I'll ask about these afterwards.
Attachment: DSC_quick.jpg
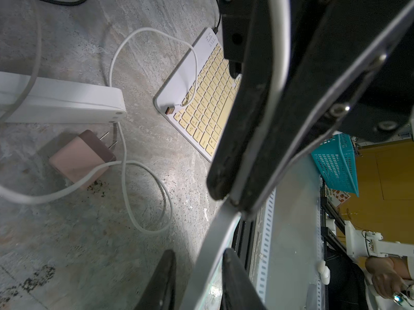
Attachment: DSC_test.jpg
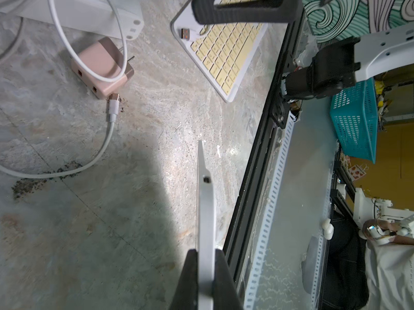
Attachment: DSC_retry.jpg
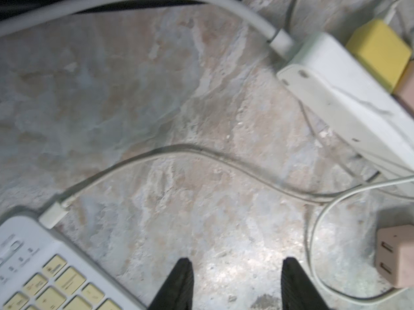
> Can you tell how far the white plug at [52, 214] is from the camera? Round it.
17 cm.
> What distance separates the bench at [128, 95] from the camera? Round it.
17 cm.
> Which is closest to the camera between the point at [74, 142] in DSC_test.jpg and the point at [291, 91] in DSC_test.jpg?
The point at [74, 142] in DSC_test.jpg.
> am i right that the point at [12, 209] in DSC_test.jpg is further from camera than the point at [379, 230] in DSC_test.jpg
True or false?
False.
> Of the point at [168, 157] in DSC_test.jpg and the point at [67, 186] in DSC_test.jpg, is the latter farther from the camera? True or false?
False.
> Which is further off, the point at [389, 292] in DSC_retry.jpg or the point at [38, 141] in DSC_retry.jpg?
The point at [389, 292] in DSC_retry.jpg.
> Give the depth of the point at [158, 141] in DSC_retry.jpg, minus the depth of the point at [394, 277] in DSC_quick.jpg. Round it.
-52 cm.
